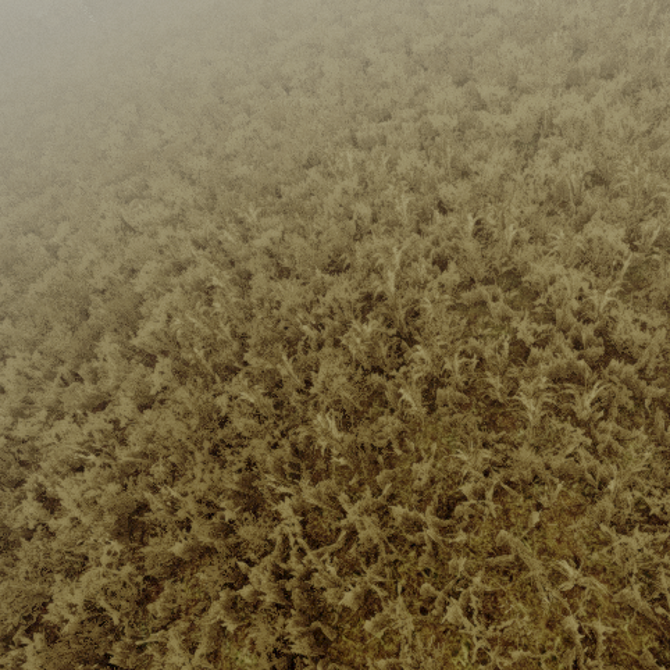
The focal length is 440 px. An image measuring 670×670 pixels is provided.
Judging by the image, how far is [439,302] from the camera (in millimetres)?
4832

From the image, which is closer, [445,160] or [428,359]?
[428,359]

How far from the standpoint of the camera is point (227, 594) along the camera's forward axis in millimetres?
4443

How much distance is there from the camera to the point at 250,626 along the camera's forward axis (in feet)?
14.1

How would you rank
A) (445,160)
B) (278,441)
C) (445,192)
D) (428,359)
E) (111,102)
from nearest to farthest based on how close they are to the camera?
(428,359) < (278,441) < (445,192) < (445,160) < (111,102)

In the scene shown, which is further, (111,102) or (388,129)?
(111,102)

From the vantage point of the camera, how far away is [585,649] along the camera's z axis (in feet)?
10.1

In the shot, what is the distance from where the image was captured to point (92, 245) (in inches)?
360

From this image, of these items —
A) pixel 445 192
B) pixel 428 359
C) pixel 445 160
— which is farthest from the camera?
pixel 445 160

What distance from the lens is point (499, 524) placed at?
4.00 meters

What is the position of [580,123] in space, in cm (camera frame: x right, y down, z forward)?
(359, -310, 604)

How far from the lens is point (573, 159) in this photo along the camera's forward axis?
5547mm

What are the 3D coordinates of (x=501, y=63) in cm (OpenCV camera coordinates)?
(298, -487, 741)

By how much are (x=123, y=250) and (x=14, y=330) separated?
6.98 feet

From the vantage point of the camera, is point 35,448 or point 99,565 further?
point 35,448

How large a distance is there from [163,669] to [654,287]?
584cm

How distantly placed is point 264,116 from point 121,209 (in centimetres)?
362

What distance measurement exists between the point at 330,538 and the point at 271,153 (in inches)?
280

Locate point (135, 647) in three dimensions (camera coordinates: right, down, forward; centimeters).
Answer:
(-188, 296, 465)

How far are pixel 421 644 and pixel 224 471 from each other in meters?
2.45

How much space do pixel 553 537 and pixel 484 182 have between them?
4.29 metres

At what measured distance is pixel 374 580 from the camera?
3.83 meters

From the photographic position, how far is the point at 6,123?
53.9 feet
